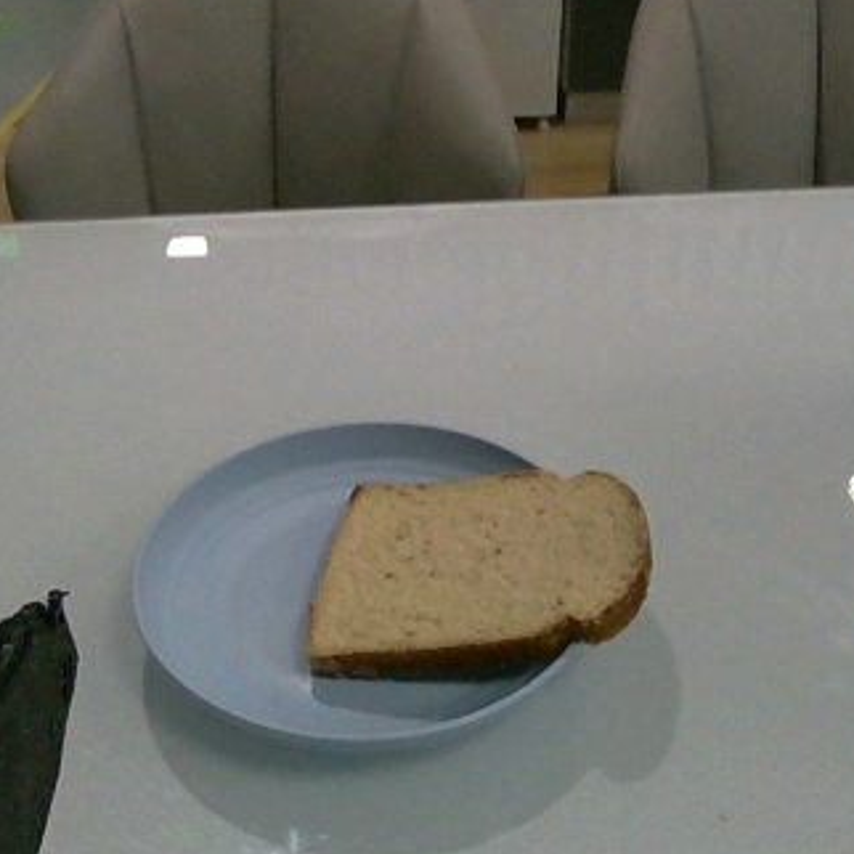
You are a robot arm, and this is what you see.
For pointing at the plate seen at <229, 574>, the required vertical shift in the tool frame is down.
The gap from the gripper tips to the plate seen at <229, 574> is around 383 mm.
